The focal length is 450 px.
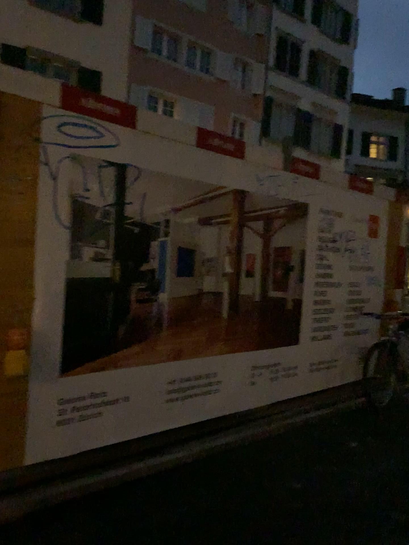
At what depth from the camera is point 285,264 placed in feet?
13.0

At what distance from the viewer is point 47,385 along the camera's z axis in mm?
2572

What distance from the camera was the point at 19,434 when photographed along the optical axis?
2.48m

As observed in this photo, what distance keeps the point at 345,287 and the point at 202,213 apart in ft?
6.63

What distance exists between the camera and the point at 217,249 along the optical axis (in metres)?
3.39

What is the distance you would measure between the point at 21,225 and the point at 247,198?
1.78 metres

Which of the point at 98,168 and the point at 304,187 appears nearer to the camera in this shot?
the point at 98,168

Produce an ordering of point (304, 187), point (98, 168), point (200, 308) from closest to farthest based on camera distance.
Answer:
point (98, 168) < point (200, 308) < point (304, 187)

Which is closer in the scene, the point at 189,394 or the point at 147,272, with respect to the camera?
the point at 147,272

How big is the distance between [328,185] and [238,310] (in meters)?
1.50

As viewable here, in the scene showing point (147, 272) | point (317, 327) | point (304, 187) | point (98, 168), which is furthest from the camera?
point (317, 327)

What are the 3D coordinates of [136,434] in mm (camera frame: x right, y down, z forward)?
(-439, 1094, 2951)

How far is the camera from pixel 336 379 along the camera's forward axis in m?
4.68

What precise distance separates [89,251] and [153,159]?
2.43 feet

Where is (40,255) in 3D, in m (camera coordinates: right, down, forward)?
(-0.90, -0.06, 2.49)

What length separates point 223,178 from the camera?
132 inches

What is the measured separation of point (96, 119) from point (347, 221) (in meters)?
2.77

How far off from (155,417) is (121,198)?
1482 millimetres

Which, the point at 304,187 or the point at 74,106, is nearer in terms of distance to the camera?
the point at 74,106

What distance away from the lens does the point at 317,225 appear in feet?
13.7

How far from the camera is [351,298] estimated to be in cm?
467

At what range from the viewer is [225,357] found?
3.50 m

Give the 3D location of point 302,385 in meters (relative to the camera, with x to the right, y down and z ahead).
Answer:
(0.92, 1.11, 4.24)
